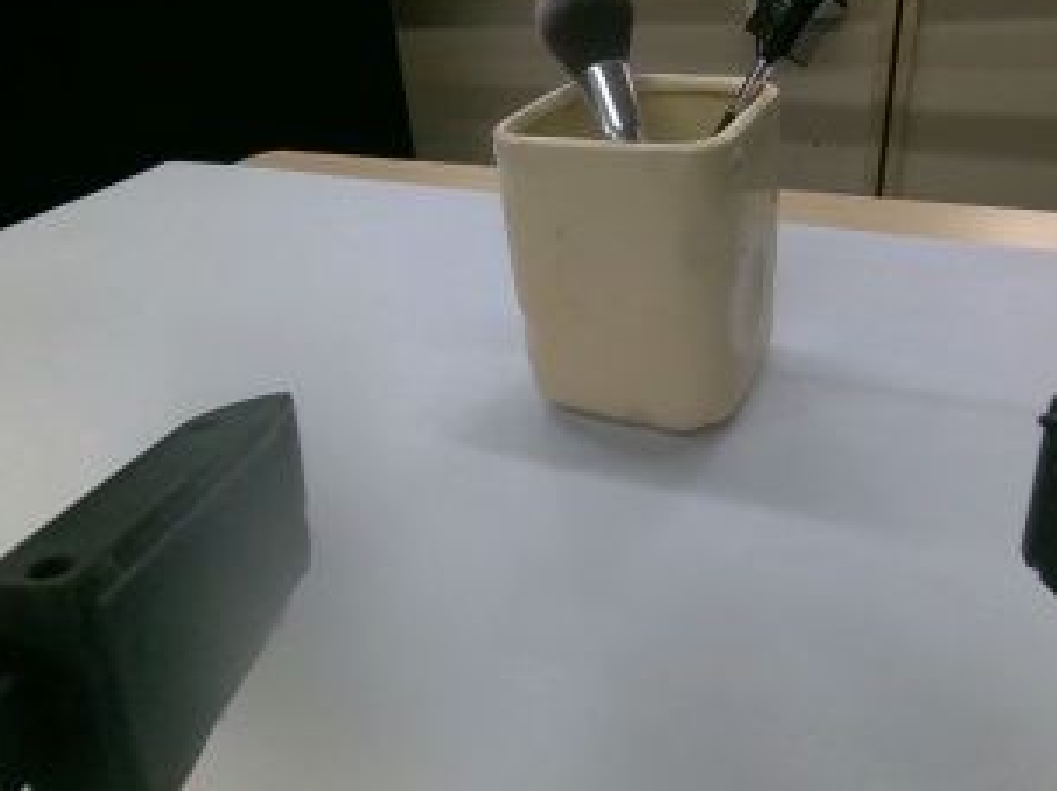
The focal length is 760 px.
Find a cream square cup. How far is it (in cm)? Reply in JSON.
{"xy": [642, 222], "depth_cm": 22.9}
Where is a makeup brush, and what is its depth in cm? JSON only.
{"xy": [586, 5], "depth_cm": 27.1}
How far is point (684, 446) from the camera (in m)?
0.274
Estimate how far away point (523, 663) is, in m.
0.205
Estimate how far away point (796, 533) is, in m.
0.234
